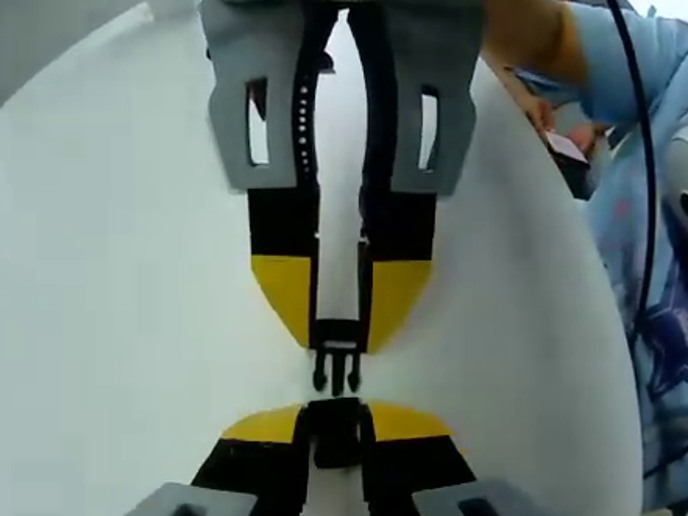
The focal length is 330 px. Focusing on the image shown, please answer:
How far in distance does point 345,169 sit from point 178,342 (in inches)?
5.58

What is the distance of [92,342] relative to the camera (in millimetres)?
139

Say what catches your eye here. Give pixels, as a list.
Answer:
- light blue patterned garment (662, 287)

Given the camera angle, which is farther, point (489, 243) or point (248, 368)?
point (489, 243)

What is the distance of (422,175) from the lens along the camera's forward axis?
0.343ft

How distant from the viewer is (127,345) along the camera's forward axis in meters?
0.140

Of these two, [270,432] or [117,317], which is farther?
[117,317]

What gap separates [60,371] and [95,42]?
1017 mm

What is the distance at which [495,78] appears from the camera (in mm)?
291

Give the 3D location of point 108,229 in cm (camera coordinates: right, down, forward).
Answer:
(-16.0, -1.9, 18.4)

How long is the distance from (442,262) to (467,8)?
12.1 cm

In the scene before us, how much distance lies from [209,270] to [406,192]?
11.3 centimetres

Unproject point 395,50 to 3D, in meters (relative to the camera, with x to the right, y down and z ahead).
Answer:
(0.016, -0.061, 0.084)

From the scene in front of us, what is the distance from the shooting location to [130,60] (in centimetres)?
40.1

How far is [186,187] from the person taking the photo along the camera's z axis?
7.93 inches

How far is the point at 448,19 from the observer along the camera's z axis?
7.7cm

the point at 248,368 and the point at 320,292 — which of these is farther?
the point at 320,292

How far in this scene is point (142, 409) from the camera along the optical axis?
12.2 centimetres
